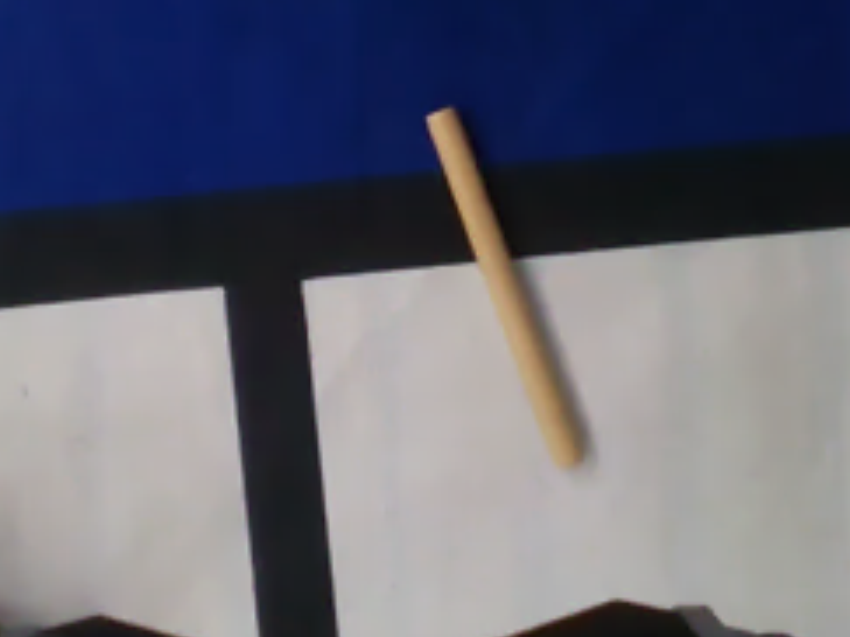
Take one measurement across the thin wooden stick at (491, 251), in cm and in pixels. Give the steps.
True span ~ 10.0 cm
Edges: (439, 114), (572, 464)
Apparent span = sqrt((572 - 439)**2 + (464 - 114)**2) = 374 px
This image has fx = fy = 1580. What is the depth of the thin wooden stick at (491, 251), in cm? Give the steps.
Depth = focal length * true span / apparent span = 1580 * 10.0 / 374 = 42.2 cm
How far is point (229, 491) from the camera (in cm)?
42.1
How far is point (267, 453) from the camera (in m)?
0.421
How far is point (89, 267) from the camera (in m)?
0.421
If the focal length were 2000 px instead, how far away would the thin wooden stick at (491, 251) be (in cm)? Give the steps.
Depth = focal length * true span / apparent span = 2000 * 10.0 / 374 = 53.5 cm
